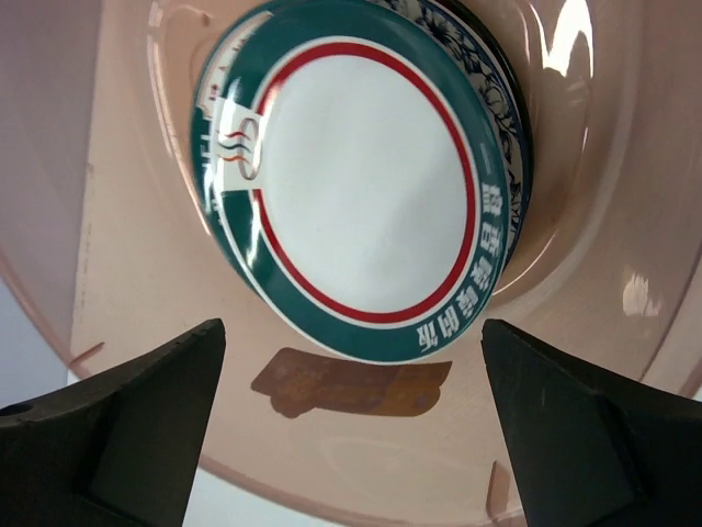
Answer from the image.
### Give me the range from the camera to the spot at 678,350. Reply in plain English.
The spot at 678,350 appears at a camera distance of 254mm.

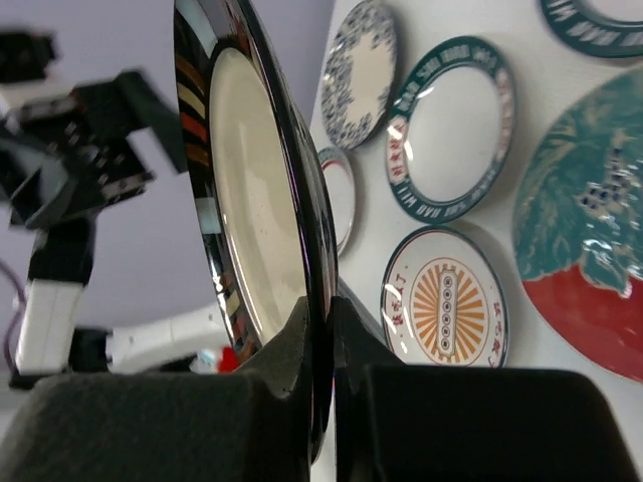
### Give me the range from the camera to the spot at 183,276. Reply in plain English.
The spot at 183,276 appears at a camera distance of 884mm.

